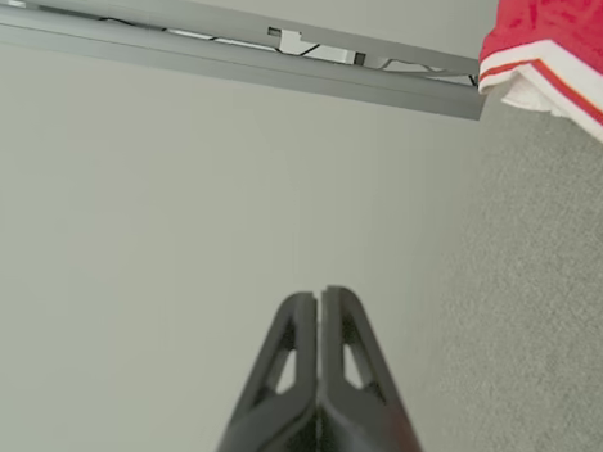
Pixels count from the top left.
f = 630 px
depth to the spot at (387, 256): 80.3 cm.
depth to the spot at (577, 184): 26.7 cm.
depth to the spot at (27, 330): 83.6 cm.
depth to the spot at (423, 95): 72.5 cm.
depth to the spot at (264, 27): 69.2 cm.
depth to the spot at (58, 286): 81.1 cm.
